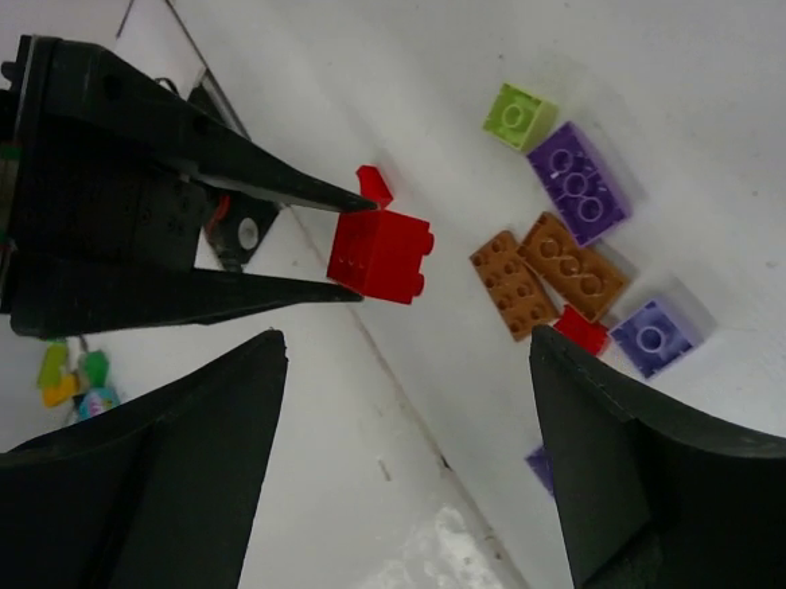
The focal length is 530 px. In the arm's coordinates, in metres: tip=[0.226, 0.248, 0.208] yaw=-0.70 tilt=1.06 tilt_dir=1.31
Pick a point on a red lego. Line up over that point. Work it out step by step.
Red lego: at (592, 336)
Going straight down, the gripper lands at: (618, 311)
Gap right in the image: about -0.011 m
Gap up in the image: about -0.013 m
Image right, in the arm's axes = (cos(yaw), sin(yaw)) = (cos(-0.70), sin(-0.70)) = (0.765, -0.644)
Image up, in the arm's axes = (-sin(yaw), cos(yaw)) = (0.644, 0.765)
Move = gap right * image right + gap up * image up = -0.011 * (0.765, -0.644) + (-0.013) * (0.644, 0.765) = (-0.017, -0.003) m
New position = tip + move = (0.226, 0.248) + (-0.017, -0.003) = (0.209, 0.245) m
Length of the move = sqrt((-0.017)^2 + (-0.003)^2) = 0.017 m
Lined up to begin with (within 0.02 m)? 0.017 < 0.02, so yes
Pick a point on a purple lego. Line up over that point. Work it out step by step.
Purple lego: at (580, 186)
Going straight down, the gripper lands at: (618, 311)
Gap right in the image: about -0.011 m
Gap up in the image: about 0.069 m
Image right, in the arm's axes = (cos(yaw), sin(yaw)) = (cos(-0.70), sin(-0.70)) = (0.765, -0.644)
Image up, in the arm's axes = (-sin(yaw), cos(yaw)) = (0.644, 0.765)
Move = gap right * image right + gap up * image up = -0.011 * (0.765, -0.644) + 0.069 * (0.644, 0.765) = (0.036, 0.060) m
New position = tip + move = (0.226, 0.248) + (0.036, 0.060) = (0.262, 0.308) m
Length of the move = sqrt(0.036^2 + 0.060^2) = 0.070 m
Lined up to begin with (within 0.02 m)? 0.070 >= 0.02, so no
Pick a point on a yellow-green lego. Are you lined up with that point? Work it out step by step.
Yellow-green lego: at (521, 119)
Going straight down, the gripper lands at: (618, 311)
Gap right in the image: about -0.044 m
Gap up in the image: about 0.111 m
Image right, in the arm's axes = (cos(yaw), sin(yaw)) = (cos(-0.70), sin(-0.70)) = (0.765, -0.644)
Image up, in the arm's axes = (-sin(yaw), cos(yaw)) = (0.644, 0.765)
Move = gap right * image right + gap up * image up = -0.044 * (0.765, -0.644) + 0.111 * (0.644, 0.765) = (0.038, 0.113) m
New position = tip + move = (0.226, 0.248) + (0.038, 0.113) = (0.264, 0.361) m
Length of the move = sqrt(0.038^2 + 0.113^2) = 0.119 m
Lined up (within 0.02 m)? 0.119 >= 0.02, so no
